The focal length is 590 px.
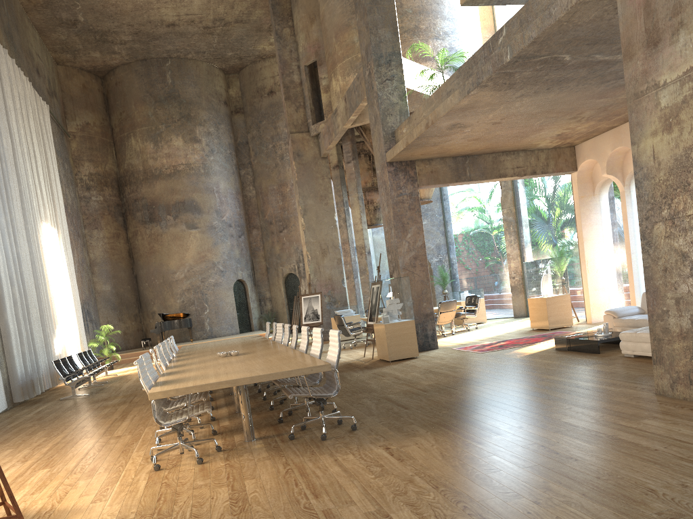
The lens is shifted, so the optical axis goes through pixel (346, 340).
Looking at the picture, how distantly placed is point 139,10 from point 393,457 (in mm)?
20267

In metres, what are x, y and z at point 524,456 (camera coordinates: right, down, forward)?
(1.32, 0.86, 4.39)

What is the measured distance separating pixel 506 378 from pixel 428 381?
111 centimetres

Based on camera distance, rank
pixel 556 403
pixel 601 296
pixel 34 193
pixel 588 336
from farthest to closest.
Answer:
1. pixel 34 193
2. pixel 601 296
3. pixel 588 336
4. pixel 556 403

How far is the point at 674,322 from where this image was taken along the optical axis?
212 inches

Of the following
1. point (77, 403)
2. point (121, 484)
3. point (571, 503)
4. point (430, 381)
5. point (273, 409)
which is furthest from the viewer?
point (77, 403)

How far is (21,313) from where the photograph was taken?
13.0 m

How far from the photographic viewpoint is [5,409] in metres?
11.7

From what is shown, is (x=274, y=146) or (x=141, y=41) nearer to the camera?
(x=141, y=41)

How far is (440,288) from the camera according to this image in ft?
62.5

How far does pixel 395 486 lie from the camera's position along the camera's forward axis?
13.5 ft

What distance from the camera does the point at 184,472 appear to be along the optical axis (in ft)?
17.2

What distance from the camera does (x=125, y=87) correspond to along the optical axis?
2361 cm

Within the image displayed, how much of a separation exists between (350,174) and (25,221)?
8906 mm

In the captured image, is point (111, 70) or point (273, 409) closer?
point (273, 409)

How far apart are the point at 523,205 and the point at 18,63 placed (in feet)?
79.0

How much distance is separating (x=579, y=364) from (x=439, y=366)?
231 centimetres

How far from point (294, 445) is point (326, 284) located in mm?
13284

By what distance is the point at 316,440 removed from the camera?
575 centimetres

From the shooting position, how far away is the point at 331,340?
612cm

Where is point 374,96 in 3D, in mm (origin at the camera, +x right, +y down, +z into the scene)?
(561, -4874, 11886)

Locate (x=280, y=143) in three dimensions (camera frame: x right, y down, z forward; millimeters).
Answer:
(-2770, -8248, 24965)

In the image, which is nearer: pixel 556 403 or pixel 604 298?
pixel 556 403
